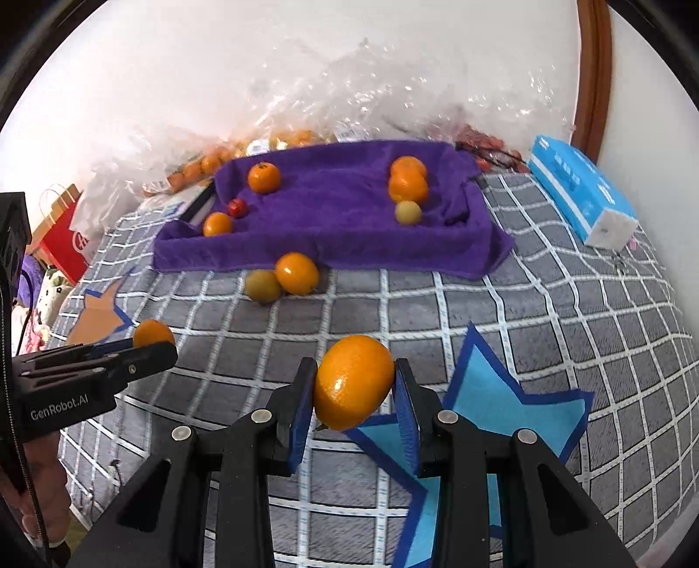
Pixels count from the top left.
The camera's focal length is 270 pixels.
Prompt: Depth estimate for the point at (384, 90), please. (in millimeters)
Response: 288 millimeters.

Prompt: Depth estimate for the point at (152, 439), please. (in millimeters)
Response: 135 millimeters.

Prompt: Depth estimate for the point at (444, 424), please. (in millimeters)
Response: 73 millimeters.

Prompt: Depth estimate for the point at (301, 156), please. (in millimeters)
Response: 339 millimeters.

Prompt: Depth estimate for the point at (264, 241), please. (in millimeters)
Response: 214 millimeters.

Prompt: Depth estimate for the point at (284, 422), please. (in millimeters)
Response: 75 millimeters.

Prompt: If I'm looking through this camera, how far away is the point at (220, 441) (millimeters)?
Response: 68 millimeters.

